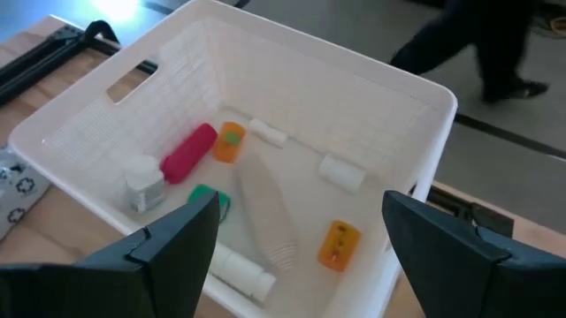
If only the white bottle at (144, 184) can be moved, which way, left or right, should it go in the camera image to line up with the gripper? Right
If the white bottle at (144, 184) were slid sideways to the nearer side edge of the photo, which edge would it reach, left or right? Left
